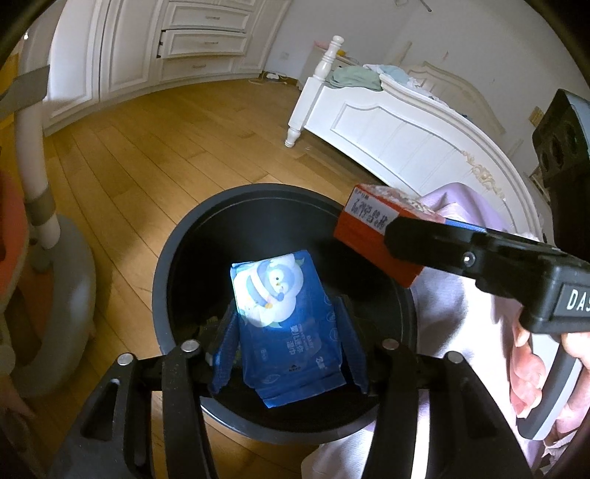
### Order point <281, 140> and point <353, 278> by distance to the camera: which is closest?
point <353, 278>

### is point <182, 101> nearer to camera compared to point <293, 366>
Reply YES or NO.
NO

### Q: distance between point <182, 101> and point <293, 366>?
roughly 170.3 cm

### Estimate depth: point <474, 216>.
roughly 21.5 cm

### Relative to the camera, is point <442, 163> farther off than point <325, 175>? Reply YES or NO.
NO

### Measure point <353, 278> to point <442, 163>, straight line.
roughly 96.9 cm

